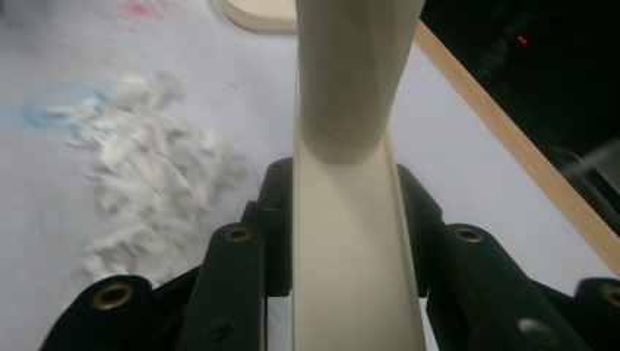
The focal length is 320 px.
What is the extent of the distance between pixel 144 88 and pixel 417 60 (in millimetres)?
317

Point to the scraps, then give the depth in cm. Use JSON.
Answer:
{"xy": [146, 182], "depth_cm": 19.8}

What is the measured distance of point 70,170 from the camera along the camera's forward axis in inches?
7.40

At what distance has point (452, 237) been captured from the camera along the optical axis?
0.071 metres

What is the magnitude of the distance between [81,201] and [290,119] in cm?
15.7

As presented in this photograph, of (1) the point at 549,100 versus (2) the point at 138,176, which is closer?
(2) the point at 138,176

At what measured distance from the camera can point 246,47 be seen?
30.4 centimetres

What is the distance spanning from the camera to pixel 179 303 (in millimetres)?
67

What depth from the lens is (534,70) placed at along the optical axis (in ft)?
4.897

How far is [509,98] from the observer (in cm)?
159.7

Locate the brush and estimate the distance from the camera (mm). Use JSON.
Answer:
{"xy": [351, 220], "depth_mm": 79}

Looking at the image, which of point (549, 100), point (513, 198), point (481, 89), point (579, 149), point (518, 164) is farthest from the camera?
point (549, 100)

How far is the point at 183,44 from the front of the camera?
0.914 ft

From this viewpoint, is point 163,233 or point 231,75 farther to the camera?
point 231,75

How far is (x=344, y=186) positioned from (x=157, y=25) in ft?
0.916

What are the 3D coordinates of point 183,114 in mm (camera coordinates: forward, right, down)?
(236, -94, -45)

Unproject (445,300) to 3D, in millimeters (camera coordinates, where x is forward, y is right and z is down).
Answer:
(68, 29, 27)

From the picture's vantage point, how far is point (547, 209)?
1.031 feet

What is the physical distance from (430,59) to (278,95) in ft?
0.821
